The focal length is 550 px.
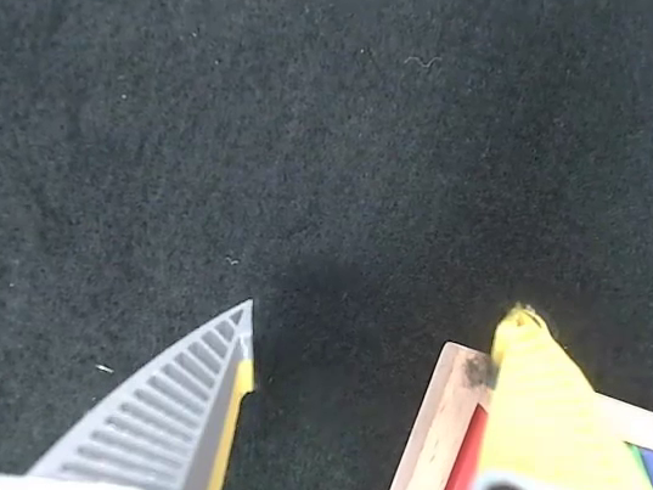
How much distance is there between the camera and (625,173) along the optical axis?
0.162m

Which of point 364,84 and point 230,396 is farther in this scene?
point 364,84

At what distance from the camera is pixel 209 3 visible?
0.136m

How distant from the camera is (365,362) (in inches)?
6.04

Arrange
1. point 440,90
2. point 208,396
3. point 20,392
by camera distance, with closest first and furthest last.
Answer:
point 208,396
point 20,392
point 440,90

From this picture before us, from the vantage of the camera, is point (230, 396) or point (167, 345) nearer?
point (230, 396)

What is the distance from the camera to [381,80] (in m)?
0.148

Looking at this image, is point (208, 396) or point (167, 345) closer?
point (208, 396)

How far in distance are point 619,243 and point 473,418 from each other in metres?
0.065

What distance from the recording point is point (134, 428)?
0.084 m

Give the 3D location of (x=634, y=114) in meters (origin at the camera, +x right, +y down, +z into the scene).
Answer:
(0.085, -0.036, 0.160)

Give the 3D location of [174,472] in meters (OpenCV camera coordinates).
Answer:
(-0.021, 0.032, 0.078)

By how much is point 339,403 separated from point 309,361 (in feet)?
0.047

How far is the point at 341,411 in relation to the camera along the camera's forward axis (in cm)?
15.3

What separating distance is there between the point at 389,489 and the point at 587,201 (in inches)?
3.86

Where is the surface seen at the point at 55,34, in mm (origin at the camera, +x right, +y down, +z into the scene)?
(-65, -51, 129)

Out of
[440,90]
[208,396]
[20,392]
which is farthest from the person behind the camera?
[440,90]

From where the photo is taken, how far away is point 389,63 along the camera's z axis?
5.81 inches

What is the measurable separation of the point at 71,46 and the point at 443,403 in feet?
0.437

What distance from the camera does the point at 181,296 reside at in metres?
0.142

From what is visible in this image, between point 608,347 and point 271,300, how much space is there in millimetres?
98

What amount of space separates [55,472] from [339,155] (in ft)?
0.329

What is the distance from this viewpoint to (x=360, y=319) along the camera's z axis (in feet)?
0.500
